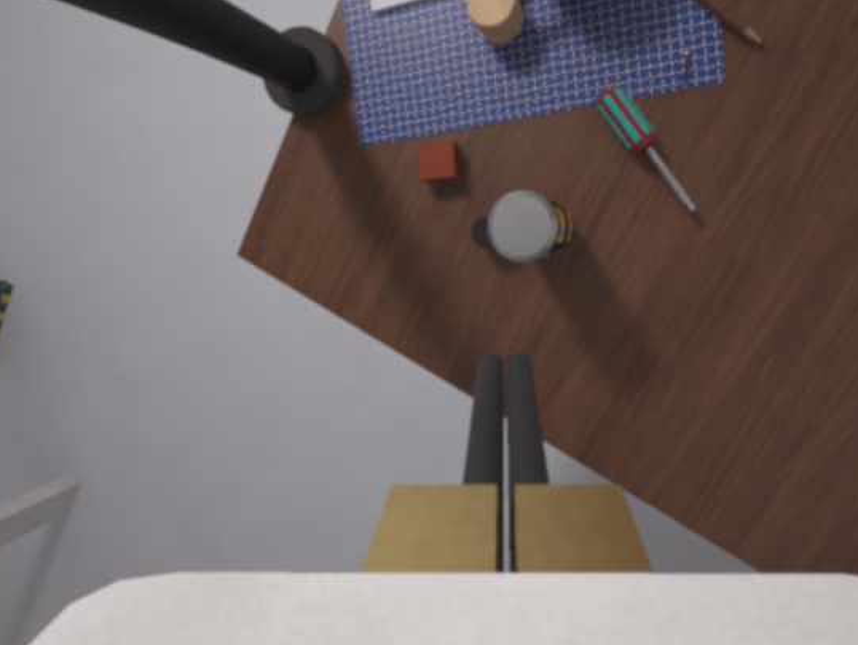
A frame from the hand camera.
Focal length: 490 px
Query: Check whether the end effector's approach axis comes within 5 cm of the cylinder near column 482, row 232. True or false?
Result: true
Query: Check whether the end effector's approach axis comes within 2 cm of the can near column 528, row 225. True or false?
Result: false
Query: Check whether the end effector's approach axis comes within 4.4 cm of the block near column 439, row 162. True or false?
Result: false
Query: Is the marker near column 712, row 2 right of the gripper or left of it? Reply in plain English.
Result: That's right.
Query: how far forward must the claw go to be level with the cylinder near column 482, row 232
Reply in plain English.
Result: I'd say 33.6 cm.
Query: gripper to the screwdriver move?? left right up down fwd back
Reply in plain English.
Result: About 12.0 cm to the right, 9.6 cm up and 31.6 cm forward.
